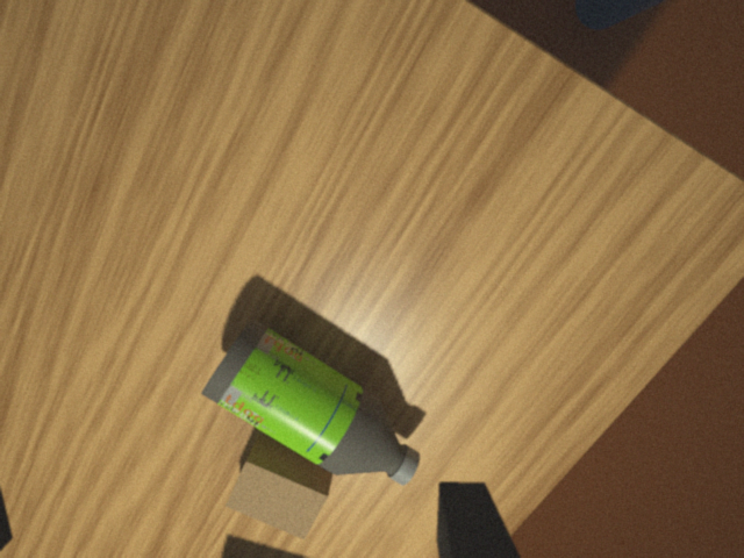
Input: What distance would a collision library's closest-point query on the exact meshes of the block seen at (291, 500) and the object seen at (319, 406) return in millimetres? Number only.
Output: 31
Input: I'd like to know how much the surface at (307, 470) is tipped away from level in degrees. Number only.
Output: 90
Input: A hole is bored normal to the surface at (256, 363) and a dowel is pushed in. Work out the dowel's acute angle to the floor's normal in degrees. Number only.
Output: 44
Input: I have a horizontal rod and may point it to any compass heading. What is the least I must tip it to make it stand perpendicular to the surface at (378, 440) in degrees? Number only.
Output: 37
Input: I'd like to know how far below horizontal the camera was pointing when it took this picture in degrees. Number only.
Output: 71
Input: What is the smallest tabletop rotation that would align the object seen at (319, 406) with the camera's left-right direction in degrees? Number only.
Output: 34
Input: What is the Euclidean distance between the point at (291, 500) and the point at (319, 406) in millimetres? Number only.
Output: 116
